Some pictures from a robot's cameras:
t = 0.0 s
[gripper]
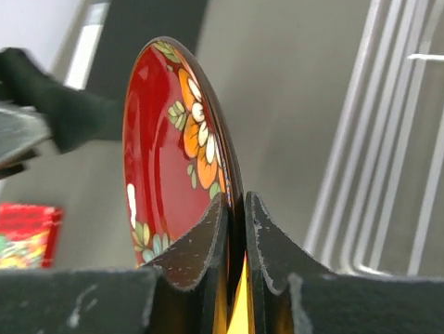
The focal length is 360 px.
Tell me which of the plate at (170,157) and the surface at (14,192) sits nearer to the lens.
the plate at (170,157)
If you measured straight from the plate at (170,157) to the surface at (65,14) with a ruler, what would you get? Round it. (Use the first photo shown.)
65cm
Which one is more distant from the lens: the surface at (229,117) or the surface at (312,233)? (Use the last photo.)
the surface at (229,117)
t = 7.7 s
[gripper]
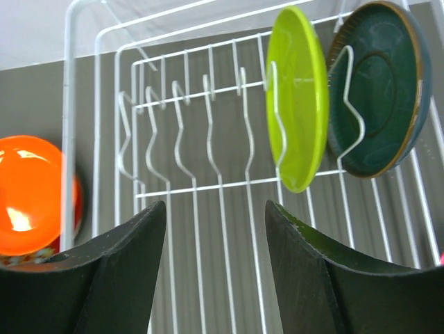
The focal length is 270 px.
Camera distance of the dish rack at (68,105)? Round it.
38cm
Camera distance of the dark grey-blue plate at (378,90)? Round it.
22cm
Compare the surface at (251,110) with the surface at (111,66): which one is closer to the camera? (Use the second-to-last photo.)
the surface at (251,110)
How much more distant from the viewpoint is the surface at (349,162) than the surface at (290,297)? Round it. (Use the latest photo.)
16cm
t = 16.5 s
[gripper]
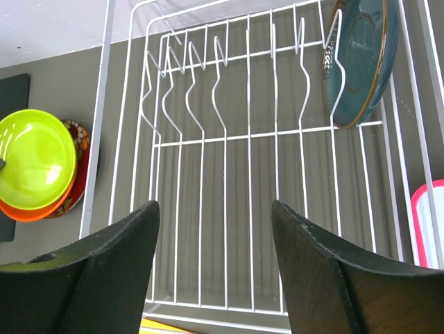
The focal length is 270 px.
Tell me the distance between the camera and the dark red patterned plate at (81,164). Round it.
40cm
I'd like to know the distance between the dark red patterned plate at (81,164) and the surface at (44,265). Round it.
38cm
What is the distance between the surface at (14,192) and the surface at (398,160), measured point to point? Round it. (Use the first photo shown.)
60cm
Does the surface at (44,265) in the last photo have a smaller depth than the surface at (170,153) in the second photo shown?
yes
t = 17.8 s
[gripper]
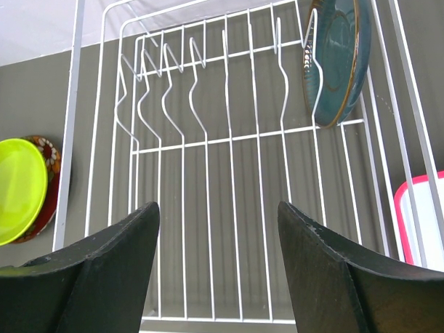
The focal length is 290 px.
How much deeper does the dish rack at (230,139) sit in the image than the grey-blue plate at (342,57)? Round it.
10cm
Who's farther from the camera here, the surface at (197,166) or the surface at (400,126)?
the surface at (197,166)
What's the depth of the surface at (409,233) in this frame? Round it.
25cm
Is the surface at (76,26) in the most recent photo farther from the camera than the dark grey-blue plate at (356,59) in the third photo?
yes
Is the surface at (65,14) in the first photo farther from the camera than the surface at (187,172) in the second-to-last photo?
yes
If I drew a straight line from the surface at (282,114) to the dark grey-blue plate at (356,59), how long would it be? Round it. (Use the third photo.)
10cm
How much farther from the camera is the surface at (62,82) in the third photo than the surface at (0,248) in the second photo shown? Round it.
13cm
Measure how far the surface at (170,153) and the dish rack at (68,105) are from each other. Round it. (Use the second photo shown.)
17cm
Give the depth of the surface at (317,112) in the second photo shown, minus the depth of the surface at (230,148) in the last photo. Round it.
-18cm
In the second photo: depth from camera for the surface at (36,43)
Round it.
37cm
